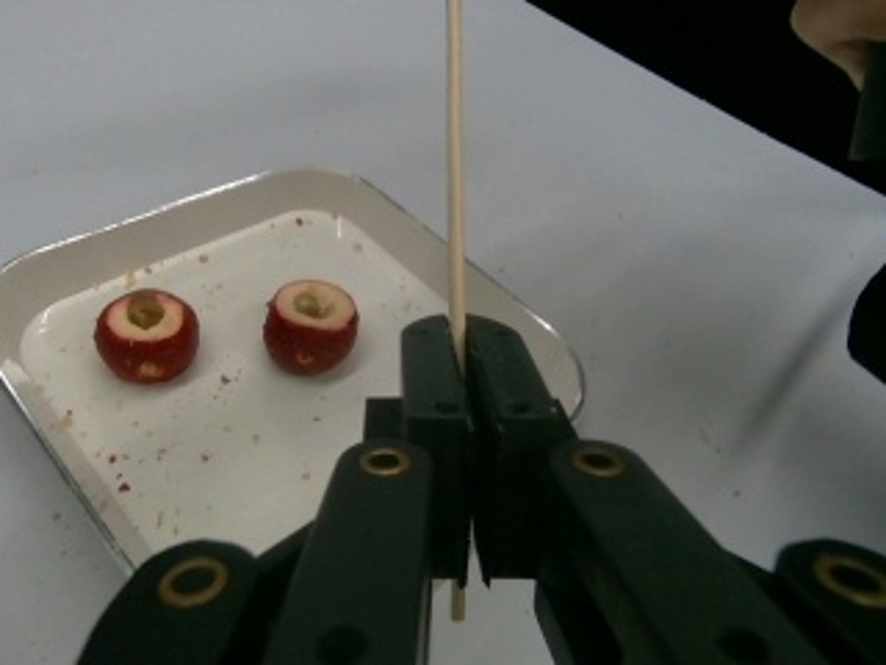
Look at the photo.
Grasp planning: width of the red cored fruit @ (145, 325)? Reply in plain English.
Looks like 0.028m.
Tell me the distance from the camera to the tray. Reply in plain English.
Its depth is about 0.169m.
